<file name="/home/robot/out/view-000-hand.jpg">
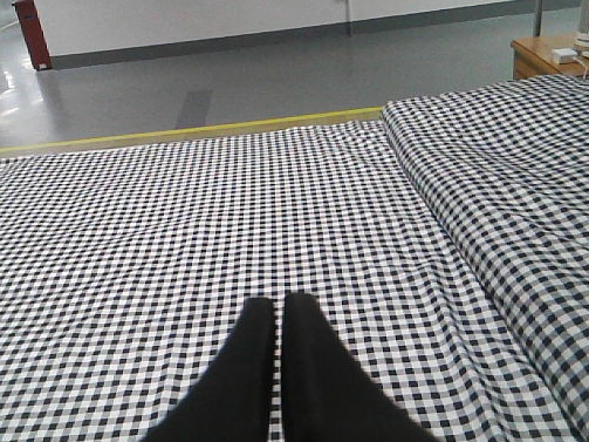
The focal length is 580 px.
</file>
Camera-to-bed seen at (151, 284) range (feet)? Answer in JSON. {"answer_ft": 3.1}
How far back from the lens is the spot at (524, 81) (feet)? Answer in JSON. {"answer_ft": 4.5}
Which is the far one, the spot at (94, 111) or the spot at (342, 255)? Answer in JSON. {"answer": "spot at (94, 111)"}
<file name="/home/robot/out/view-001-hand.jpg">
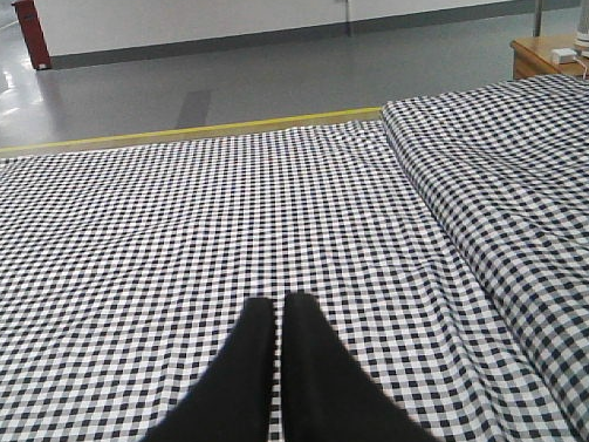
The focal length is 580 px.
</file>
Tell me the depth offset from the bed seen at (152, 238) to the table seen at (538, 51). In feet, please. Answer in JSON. {"answer_ft": 2.5}
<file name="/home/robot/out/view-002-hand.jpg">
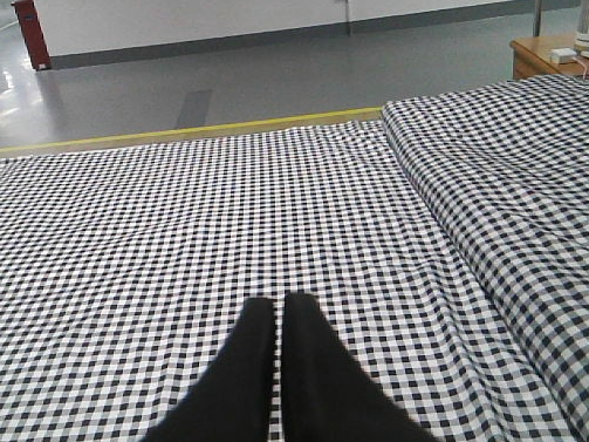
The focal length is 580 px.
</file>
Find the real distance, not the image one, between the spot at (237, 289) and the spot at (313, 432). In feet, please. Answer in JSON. {"answer_ft": 2.7}
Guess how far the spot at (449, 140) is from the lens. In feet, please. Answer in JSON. {"answer_ft": 3.9}
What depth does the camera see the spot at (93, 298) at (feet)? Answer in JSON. {"answer_ft": 3.0}
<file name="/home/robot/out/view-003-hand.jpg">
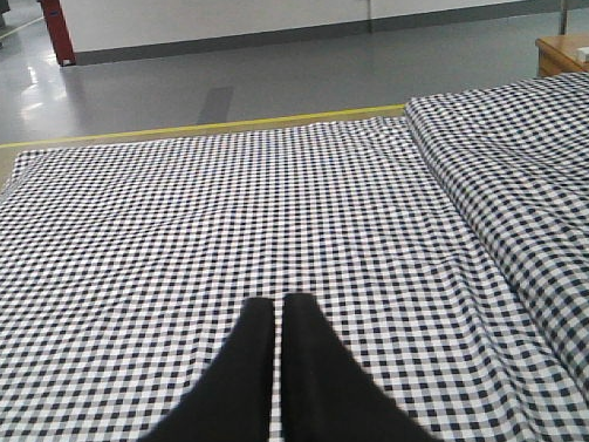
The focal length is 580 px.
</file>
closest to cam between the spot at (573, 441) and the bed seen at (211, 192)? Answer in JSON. {"answer": "spot at (573, 441)"}
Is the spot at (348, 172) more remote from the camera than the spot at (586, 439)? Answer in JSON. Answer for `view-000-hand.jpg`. {"answer": true}
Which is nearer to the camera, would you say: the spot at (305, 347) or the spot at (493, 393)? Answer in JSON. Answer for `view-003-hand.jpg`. {"answer": "spot at (305, 347)"}
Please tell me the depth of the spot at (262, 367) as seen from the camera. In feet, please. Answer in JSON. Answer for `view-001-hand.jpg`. {"answer_ft": 0.3}
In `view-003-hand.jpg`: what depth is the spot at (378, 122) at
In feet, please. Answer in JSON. {"answer_ft": 4.8}
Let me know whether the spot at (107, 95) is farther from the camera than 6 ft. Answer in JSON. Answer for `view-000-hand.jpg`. {"answer": true}
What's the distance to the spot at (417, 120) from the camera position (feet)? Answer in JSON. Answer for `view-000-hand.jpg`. {"answer_ft": 4.2}
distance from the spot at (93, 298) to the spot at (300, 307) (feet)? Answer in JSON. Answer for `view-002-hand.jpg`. {"answer_ft": 2.9}
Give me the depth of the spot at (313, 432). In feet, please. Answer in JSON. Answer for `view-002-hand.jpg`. {"answer_ft": 0.3}
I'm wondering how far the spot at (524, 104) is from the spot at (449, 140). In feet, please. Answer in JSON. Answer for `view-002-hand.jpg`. {"answer_ft": 0.6}
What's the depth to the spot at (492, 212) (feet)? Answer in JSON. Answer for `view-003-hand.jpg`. {"answer_ft": 3.0}
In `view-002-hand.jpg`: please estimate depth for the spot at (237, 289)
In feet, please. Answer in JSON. {"answer_ft": 3.0}
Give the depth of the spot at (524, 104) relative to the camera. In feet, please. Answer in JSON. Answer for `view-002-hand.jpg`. {"answer_ft": 4.0}
